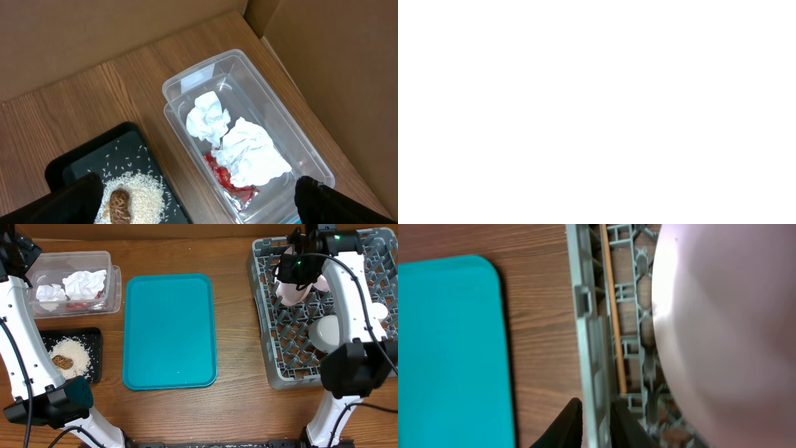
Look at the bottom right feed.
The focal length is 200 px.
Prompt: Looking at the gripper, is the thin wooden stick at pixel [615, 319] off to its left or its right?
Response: Looks like right.

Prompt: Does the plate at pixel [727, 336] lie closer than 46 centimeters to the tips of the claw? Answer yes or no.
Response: Yes

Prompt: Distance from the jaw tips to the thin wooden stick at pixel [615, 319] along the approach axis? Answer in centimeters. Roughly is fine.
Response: 16 centimeters forward.

